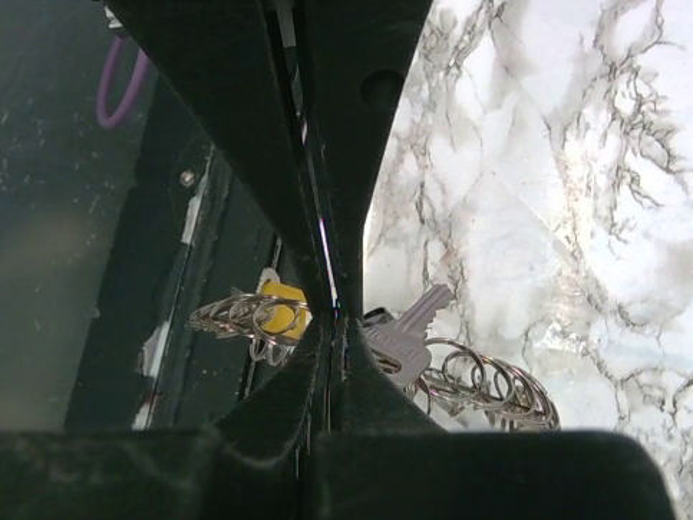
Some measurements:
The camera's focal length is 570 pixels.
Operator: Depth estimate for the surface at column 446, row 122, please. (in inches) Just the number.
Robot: 15.5
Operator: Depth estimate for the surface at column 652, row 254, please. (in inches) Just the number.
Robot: 13.5
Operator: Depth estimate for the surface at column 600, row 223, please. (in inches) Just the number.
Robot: 14.0
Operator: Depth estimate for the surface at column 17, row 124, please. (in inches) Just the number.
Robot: 18.6
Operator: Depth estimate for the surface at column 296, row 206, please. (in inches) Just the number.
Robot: 4.7
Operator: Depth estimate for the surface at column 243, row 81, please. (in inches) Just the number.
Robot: 3.6
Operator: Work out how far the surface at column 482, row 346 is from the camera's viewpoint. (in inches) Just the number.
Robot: 13.8
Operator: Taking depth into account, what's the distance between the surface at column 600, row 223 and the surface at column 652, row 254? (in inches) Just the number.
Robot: 1.4
